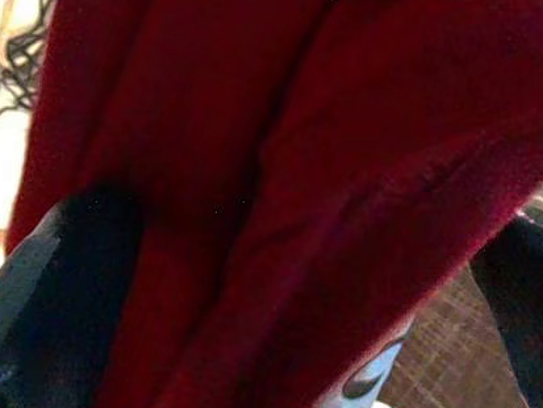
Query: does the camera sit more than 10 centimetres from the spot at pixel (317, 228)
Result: nope
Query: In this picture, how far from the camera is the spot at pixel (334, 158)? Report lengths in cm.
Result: Close to 7.5 centimetres.
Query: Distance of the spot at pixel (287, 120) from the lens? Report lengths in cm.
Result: I'd estimate 8.0 centimetres.
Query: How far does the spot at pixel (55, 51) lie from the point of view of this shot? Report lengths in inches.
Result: Maybe 3.4 inches.
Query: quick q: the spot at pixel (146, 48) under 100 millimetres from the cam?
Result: yep
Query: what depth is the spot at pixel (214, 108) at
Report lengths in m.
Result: 0.085 metres from the camera.
